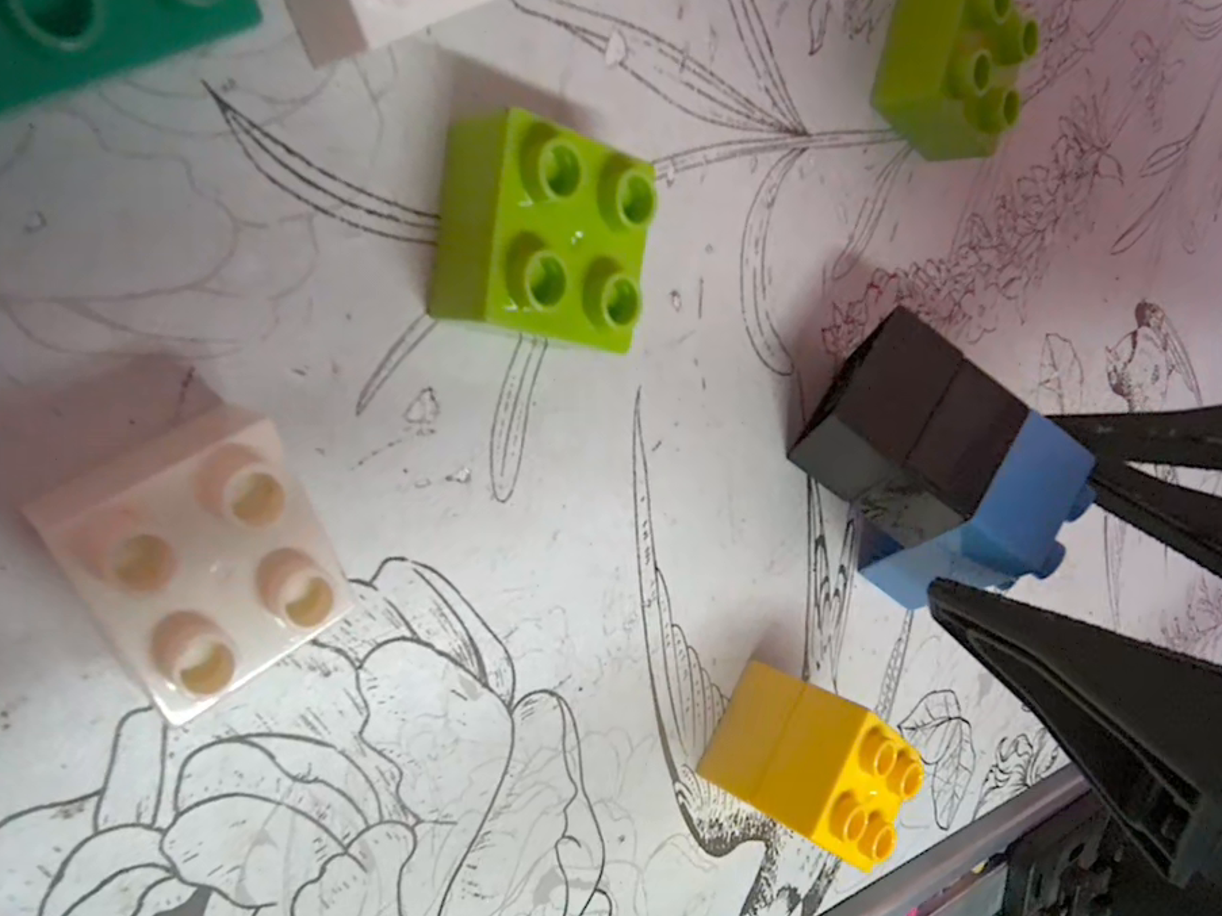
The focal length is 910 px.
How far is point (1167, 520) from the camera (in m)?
0.230
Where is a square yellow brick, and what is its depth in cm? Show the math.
Pixel: (811, 761)
Edge pixels: (722, 719), (900, 808)
Size in pixels = √((900 - 722)² + (808 - 719)²) = 199 px
Real size ≈ 4.8 cm
Distance from the camera = focal length · real size / size in pixels = 910 · 4.8 / 199 = 21.9 cm
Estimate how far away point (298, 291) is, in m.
0.146
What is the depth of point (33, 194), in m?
0.121
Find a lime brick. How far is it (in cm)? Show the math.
Pixel: (548, 202)
Edge pixels: (441, 213), (646, 241)
Size in pixels = √((646 - 441)² + (241 - 213)²) = 207 px
Real size ≈ 3.6 cm
Distance from the camera = focal length · real size / size in pixels = 910 · 3.6 / 207 = 15.8 cm
